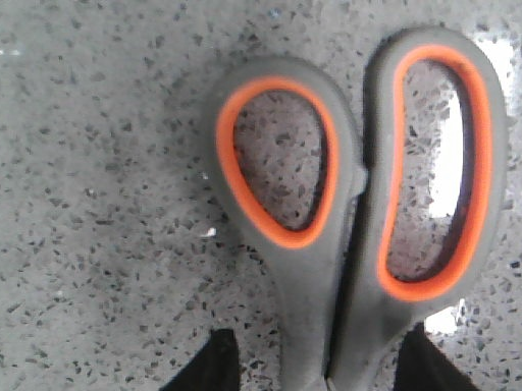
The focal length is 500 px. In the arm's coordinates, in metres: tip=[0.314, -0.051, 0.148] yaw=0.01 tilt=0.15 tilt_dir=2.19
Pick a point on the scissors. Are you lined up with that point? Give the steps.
Scissors: at (350, 203)
Where the gripper would land: (323, 329)
Gap right in the image: about 0.005 m
Gap up in the image: about 0.034 m
Image right, in the arm's axes = (cos(yaw), sin(yaw)) = (cos(0.01), sin(0.01)) = (1.000, 0.010)
Image up, in the arm's axes = (-sin(yaw), cos(yaw)) = (-0.010, 1.000)
Move = gap right * image right + gap up * image up = 0.005 * (1.000, 0.010) + 0.034 * (-0.010, 1.000) = (0.005, 0.034) m
Goal = tip + move = (0.314, -0.051) + (0.005, 0.034) = (0.319, -0.017) m
Distance to move = sqrt(0.005^2 + 0.034^2) = 0.034 m
Lined up (within 0.02 m)? 0.034 >= 0.02, so no
